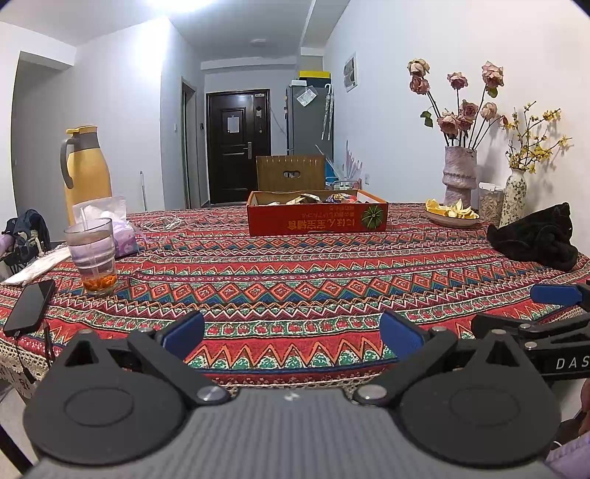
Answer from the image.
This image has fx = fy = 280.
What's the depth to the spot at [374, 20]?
I'd estimate 151.9 cm.
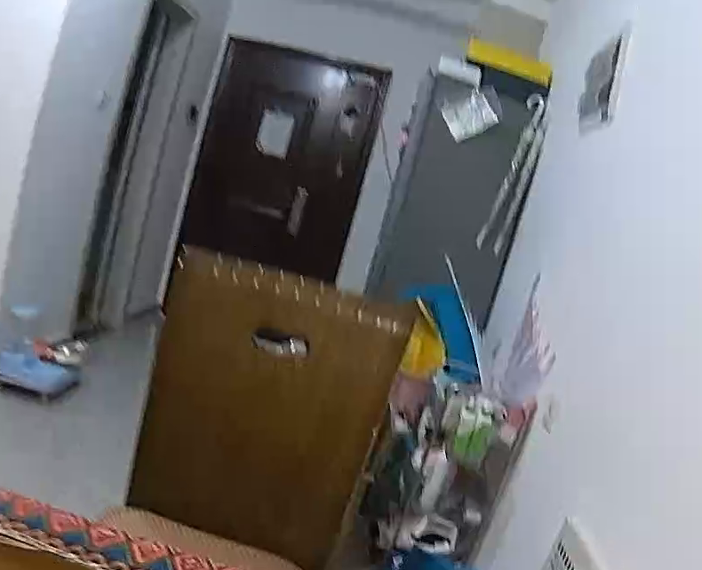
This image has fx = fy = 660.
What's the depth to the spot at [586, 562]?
I'd estimate 112.4 cm.
